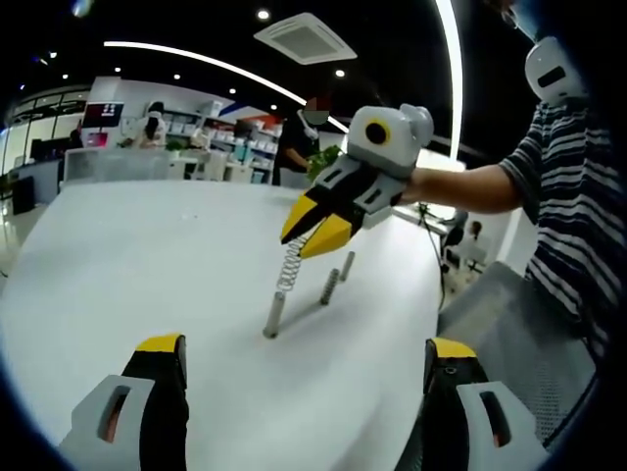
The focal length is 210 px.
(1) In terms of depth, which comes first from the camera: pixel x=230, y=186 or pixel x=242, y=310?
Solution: Pixel x=242, y=310
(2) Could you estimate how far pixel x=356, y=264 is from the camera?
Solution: 0.48m
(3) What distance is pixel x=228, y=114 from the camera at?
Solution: 4.05m
